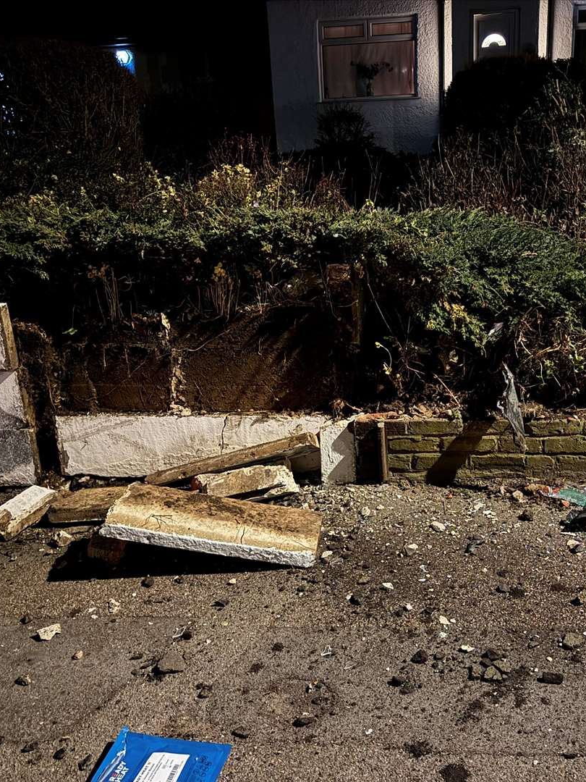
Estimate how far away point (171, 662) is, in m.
3.16
